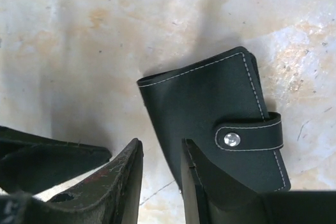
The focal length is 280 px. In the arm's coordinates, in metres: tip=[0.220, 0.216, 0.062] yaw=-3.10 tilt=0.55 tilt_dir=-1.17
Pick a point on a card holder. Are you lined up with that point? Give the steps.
Card holder: pixel (206, 110)
Where the gripper would land: (174, 118)
Gap right in the image ~ 0.020 m
Gap up in the image ~ 0.008 m
Image right, in the arm's axes = (cos(yaw), sin(yaw)) = (cos(-3.10), sin(-3.10)) = (-0.999, -0.042)
Image up, in the arm's axes = (-sin(yaw), cos(yaw)) = (0.042, -0.999)
Move = gap right * image right + gap up * image up = 0.020 * (-0.999, -0.042) + 0.008 * (0.042, -0.999) = (-0.020, -0.009) m
New position = tip + move = (0.220, 0.216) + (-0.020, -0.009) = (0.200, 0.207) m
Distance to move = sqrt((-0.020)**2 + (-0.009)**2) = 0.022 m
Lined up (within 0.02 m)? 0.022 >= 0.02, so no
